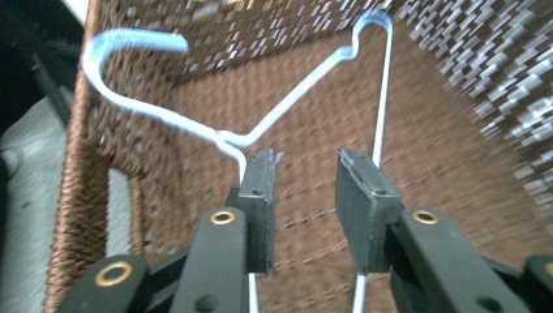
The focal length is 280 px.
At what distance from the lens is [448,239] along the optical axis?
0.06 m

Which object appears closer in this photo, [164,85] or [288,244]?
[288,244]

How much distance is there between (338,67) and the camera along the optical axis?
28.0 centimetres

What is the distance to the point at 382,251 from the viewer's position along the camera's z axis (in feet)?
0.26

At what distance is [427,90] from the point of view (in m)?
0.25

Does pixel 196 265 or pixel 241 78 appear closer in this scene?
pixel 196 265

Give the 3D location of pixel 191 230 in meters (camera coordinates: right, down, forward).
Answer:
(-0.069, 0.059, 0.228)

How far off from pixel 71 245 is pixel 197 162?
14.2 cm

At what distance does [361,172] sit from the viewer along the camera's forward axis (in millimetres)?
86

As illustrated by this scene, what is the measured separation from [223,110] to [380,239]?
228 millimetres

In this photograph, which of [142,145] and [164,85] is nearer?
[142,145]

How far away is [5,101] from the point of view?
1.00m

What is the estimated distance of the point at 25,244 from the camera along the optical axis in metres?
0.90

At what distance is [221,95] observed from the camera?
0.29 m

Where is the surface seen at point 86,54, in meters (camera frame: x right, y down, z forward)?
(-0.112, -0.061, 0.166)

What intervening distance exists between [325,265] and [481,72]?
0.617 ft

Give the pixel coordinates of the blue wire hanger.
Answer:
(287, 104)

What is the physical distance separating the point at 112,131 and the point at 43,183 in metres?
1.12
